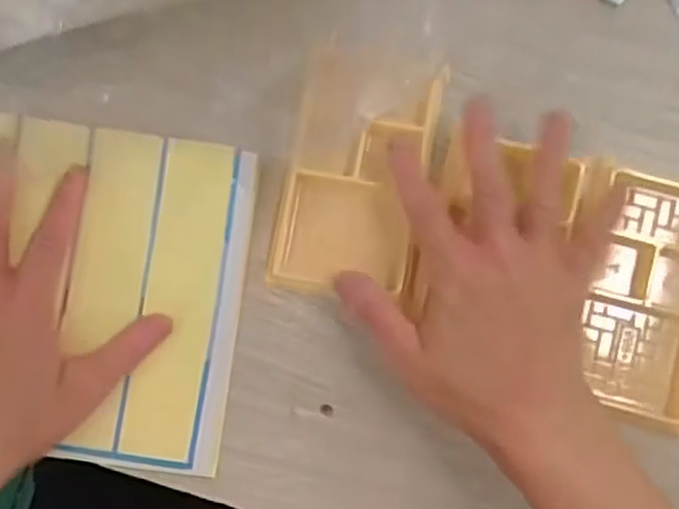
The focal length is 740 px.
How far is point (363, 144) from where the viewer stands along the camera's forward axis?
402mm

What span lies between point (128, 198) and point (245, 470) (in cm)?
15.8

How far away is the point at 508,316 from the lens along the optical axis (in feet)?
1.112

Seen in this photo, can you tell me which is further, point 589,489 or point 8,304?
point 8,304

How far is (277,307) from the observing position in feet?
1.321

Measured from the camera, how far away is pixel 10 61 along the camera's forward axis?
0.334 m

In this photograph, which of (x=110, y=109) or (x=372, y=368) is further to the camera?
(x=372, y=368)

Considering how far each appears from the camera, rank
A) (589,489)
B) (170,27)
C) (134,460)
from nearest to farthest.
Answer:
(589,489) → (170,27) → (134,460)

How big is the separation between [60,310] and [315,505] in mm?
169

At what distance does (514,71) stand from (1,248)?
0.977 ft

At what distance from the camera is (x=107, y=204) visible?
1.324 ft

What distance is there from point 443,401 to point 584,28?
23.0 centimetres

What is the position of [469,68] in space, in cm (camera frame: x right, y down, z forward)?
(7.4, -10.6, 42.3)

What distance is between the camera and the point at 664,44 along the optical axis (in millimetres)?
424

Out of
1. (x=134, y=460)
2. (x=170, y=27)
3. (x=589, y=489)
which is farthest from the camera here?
(x=134, y=460)

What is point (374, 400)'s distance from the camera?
40.0cm

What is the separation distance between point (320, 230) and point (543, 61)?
162 millimetres

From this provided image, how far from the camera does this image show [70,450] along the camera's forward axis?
1.260ft

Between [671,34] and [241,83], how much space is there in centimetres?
24.8

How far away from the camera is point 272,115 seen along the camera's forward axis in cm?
39.1

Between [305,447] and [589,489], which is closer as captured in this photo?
[589,489]

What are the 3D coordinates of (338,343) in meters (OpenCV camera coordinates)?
(-0.001, 0.048, 0.402)

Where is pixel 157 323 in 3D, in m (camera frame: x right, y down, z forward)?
(-0.094, 0.035, 0.387)
